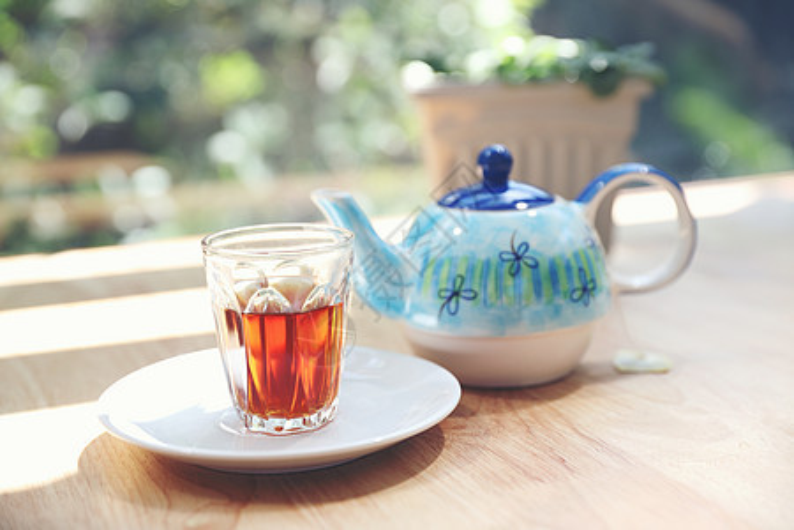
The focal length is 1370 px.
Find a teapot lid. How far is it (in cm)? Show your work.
Pixel: (496, 186)
Edges: (445, 195), (553, 196)
Apparent span = sqrt((553 - 445)^2 + (196 - 195)^2) = 108 px
Actual span: about 5.8 cm
Depth = focal length * actual span / apparent span = 1370 * 5.8 / 108 = 73.6 cm
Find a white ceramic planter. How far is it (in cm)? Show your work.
Pixel: (530, 133)
Edges: (422, 129), (632, 136)
Apparent span = sqrt((632 - 422)^2 + (136 - 129)^2) = 210 px
Actual span: about 15.5 cm
Depth = focal length * actual span / apparent span = 1370 * 15.5 / 210 = 101.1 cm
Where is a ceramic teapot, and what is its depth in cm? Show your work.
Pixel: (503, 272)
Edges: (355, 283), (690, 255)
Apparent span = sqrt((690 - 355)^2 + (283 - 255)^2) = 336 px
Actual span: about 17.8 cm
Depth = focal length * actual span / apparent span = 1370 * 17.8 / 336 = 72.6 cm
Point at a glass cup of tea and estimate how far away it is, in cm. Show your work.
Pixel: (281, 320)
Edges: (276, 225), (286, 433)
Apparent span = sqrt((286 - 276)^2 + (433 - 225)^2) = 208 px
Actual span: about 10.1 cm
Depth = focal length * actual span / apparent span = 1370 * 10.1 / 208 = 66.5 cm
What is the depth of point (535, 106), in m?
1.003
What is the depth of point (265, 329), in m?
0.662
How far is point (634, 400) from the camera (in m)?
0.721
